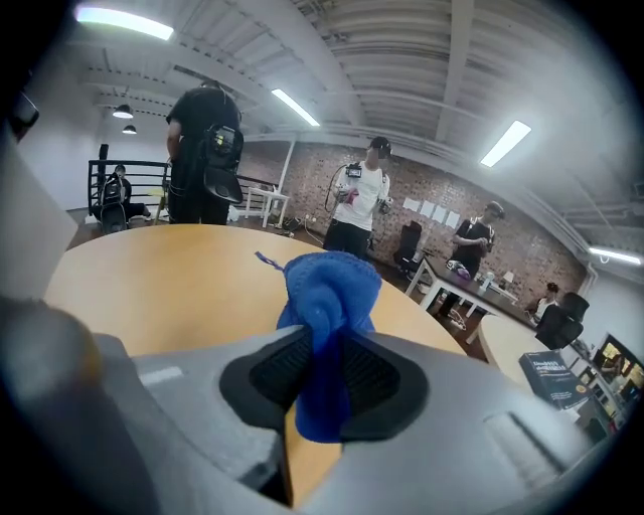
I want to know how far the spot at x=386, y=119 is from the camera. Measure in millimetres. about 2183 mm
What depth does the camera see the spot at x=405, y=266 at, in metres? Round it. about 2.34 m
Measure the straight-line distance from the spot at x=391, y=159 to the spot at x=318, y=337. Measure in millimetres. about 3474 mm
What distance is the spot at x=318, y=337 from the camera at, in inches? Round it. about 4 in
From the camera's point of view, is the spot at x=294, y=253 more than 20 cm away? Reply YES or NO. YES
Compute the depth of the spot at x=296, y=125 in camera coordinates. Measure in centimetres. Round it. about 304 cm
